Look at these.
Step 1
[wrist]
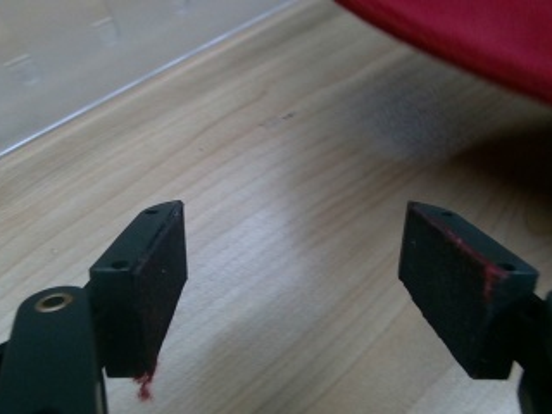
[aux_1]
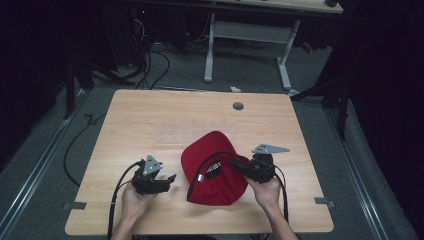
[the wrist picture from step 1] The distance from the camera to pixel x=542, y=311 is 0.073 m.
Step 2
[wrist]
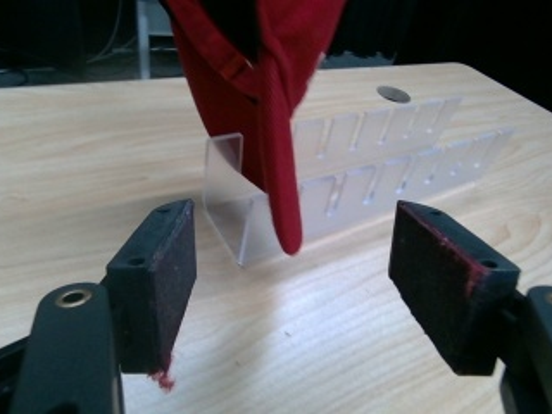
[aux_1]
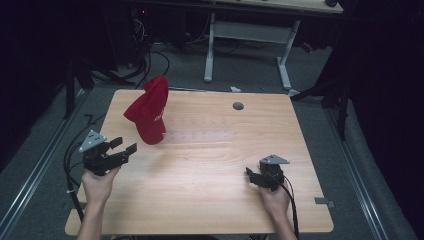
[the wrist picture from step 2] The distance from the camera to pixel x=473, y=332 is 0.076 m.
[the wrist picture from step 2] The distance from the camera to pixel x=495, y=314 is 0.074 m.
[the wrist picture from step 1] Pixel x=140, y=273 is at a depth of 0.072 m.
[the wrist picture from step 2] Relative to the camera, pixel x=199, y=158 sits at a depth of 0.401 m.
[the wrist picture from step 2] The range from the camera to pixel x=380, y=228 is 0.375 m.
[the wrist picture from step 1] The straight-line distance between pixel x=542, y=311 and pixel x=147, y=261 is 0.077 m.
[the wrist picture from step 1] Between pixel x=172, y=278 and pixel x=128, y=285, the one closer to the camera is pixel x=128, y=285.
